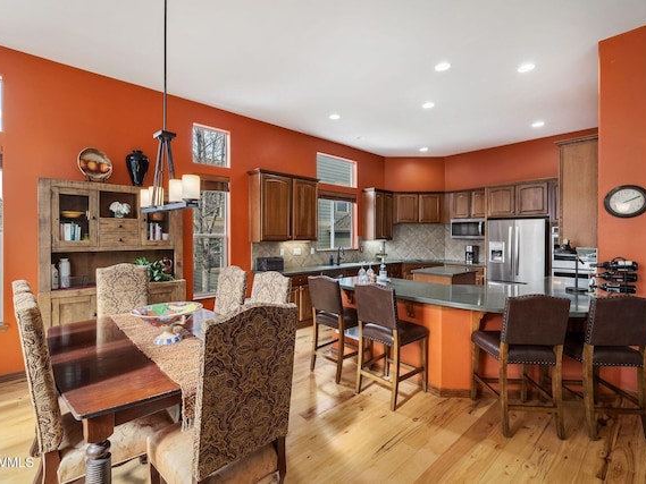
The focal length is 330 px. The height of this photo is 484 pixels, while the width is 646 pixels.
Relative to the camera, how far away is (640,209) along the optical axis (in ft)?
9.02

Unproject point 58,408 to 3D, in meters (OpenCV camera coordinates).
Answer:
(-1.16, 0.73, 1.42)

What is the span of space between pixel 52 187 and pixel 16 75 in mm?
1163

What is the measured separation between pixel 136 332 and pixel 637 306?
11.1 ft

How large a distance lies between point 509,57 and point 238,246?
12.7 feet

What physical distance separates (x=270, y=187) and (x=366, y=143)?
2.48 m

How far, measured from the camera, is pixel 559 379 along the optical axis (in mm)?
2349

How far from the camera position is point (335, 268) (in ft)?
18.4

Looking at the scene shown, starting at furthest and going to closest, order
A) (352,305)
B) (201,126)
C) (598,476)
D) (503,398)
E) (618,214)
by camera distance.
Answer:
1. (201,126)
2. (352,305)
3. (618,214)
4. (503,398)
5. (598,476)

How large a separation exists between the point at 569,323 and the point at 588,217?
56.2 inches

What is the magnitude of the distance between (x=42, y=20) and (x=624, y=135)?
16.2ft

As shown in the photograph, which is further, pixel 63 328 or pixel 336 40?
pixel 336 40

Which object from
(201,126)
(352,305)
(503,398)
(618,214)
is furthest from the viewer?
(201,126)

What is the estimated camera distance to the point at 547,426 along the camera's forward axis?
2520 millimetres

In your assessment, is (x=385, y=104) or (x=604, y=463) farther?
(x=385, y=104)

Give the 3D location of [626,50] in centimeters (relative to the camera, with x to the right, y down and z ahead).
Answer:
(257, -163, 288)

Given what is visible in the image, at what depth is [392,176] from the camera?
7.49m

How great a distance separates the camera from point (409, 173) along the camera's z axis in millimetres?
7422

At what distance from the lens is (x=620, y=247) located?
2858 millimetres

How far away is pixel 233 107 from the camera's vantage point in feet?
14.9

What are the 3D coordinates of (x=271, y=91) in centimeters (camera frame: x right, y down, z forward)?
(-63, -185, 405)

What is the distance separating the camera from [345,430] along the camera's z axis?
2463 mm

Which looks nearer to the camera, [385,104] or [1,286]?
[1,286]
